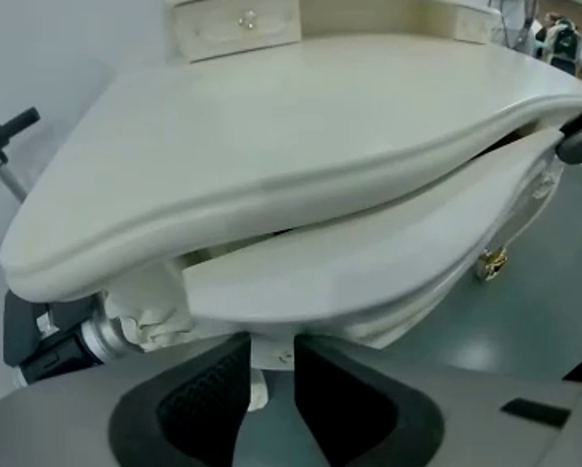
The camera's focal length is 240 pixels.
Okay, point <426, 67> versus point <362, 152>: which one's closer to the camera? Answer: point <362, 152>
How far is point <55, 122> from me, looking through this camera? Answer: approximately 29.6cm
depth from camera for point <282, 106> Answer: approximately 13.6cm
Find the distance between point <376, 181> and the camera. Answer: approximately 9.8cm
